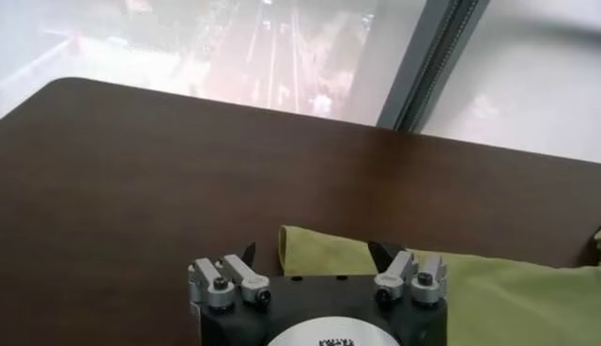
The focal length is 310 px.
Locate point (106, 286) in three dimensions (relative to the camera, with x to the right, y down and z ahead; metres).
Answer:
(-0.141, 0.081, 0.221)

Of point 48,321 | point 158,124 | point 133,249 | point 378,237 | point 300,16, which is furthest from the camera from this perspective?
point 300,16

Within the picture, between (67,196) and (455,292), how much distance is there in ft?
1.142

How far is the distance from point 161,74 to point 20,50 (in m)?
0.218

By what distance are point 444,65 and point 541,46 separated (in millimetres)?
166

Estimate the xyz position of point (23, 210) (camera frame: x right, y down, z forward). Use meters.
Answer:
(-0.229, 0.029, 0.251)

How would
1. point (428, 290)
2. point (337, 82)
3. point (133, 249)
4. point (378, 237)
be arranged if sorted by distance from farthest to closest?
point (337, 82)
point (378, 237)
point (133, 249)
point (428, 290)

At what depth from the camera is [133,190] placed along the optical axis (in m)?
0.285

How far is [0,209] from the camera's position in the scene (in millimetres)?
248

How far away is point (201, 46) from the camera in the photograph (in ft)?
1.719

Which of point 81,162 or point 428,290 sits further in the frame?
point 81,162

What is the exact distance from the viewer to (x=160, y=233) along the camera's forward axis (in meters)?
0.259

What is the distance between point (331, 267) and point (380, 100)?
1.410ft

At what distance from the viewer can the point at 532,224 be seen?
34.5 cm

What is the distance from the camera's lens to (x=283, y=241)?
270 millimetres

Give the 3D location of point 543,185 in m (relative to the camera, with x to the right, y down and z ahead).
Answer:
(0.316, 0.015, 0.400)

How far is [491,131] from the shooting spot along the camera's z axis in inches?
25.83

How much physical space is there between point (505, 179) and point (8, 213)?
0.521 meters

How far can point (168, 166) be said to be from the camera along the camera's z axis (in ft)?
1.026

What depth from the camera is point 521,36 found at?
52.8 centimetres

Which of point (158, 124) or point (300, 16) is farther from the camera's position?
point (300, 16)

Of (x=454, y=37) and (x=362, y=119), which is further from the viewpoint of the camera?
(x=362, y=119)

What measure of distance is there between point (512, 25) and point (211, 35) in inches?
19.99
